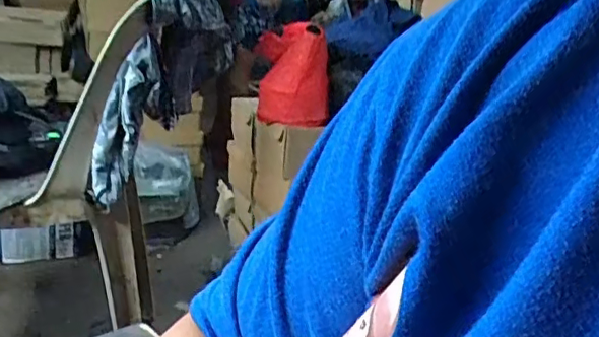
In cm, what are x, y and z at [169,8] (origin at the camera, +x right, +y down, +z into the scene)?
(-20.8, -25.4, 93.8)

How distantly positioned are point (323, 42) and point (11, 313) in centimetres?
88.9

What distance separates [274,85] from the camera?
1.085 meters

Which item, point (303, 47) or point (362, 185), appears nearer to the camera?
point (362, 185)

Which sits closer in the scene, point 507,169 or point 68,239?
point 507,169

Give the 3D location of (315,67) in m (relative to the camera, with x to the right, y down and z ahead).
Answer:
(0.030, -0.191, 1.112)

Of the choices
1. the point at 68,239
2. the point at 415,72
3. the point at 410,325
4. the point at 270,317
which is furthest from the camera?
the point at 68,239

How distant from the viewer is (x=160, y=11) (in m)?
0.941

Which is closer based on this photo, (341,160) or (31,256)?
(341,160)

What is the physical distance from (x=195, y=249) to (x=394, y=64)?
1494 mm

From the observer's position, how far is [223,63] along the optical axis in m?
1.086

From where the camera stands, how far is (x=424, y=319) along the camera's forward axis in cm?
16.7

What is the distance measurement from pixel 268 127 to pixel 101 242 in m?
0.367

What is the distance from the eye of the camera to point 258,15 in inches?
82.21

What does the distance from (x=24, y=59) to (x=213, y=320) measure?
1857mm

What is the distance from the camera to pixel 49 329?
1228mm

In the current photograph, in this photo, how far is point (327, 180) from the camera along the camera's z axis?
241 millimetres

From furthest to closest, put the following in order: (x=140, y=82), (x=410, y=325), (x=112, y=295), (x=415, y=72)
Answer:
(x=112, y=295), (x=140, y=82), (x=415, y=72), (x=410, y=325)

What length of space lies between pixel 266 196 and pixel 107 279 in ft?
1.122

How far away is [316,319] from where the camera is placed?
24.0 cm

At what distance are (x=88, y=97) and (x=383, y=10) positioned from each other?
0.651 metres

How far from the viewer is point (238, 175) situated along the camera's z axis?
142.4 cm

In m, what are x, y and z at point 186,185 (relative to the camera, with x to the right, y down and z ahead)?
(-0.335, 0.050, 1.747)
